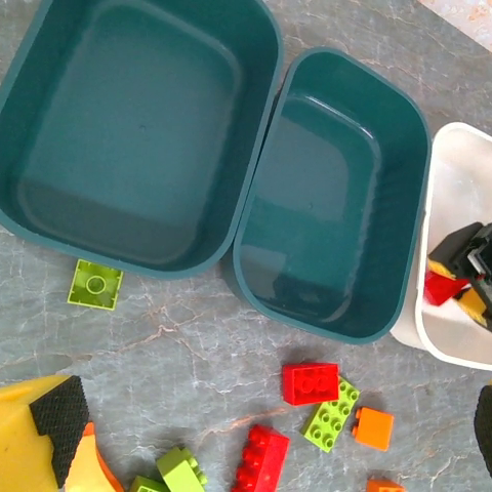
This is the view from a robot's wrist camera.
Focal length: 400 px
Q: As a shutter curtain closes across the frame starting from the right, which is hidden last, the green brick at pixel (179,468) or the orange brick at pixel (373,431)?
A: the green brick
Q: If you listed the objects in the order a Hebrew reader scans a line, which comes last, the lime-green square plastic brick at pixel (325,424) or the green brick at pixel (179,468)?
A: the green brick
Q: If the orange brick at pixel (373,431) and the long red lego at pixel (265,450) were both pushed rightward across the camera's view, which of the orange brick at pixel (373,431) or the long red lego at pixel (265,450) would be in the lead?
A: the orange brick
